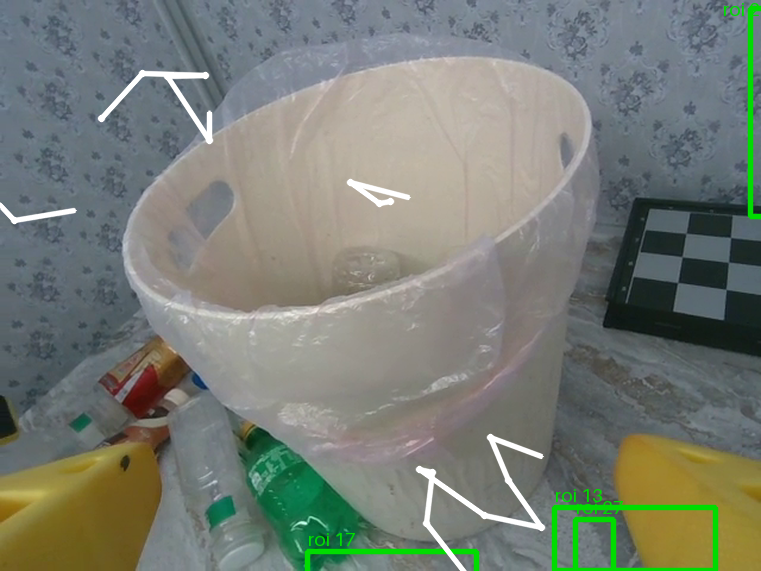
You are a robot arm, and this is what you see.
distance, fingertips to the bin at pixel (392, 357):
9 centimetres
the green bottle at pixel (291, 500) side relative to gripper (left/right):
left
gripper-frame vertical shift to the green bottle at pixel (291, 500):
down: 25 centimetres
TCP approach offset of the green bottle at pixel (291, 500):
20 centimetres
